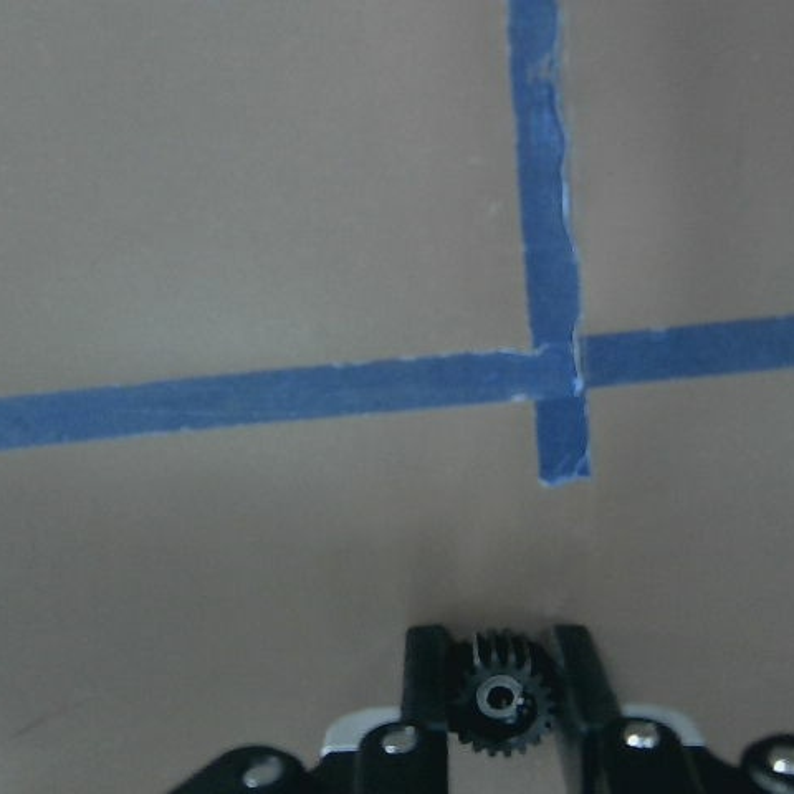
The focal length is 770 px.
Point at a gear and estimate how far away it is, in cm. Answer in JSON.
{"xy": [503, 703], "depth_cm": 13.3}
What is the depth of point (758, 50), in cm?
13.4
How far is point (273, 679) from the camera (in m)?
0.155
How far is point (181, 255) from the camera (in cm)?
13.9
